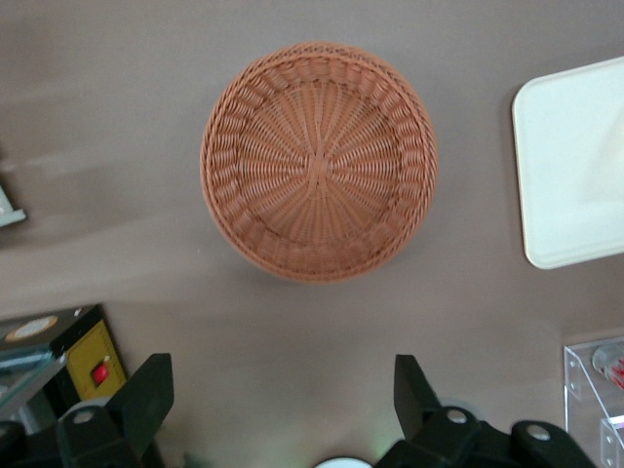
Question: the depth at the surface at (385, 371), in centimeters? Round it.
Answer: 61

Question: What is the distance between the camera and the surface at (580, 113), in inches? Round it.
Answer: 20

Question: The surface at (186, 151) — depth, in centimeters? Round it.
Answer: 51

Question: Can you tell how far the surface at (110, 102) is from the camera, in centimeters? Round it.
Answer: 49

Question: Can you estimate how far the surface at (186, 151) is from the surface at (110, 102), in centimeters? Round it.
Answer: 11

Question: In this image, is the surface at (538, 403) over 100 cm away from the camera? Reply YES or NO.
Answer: NO

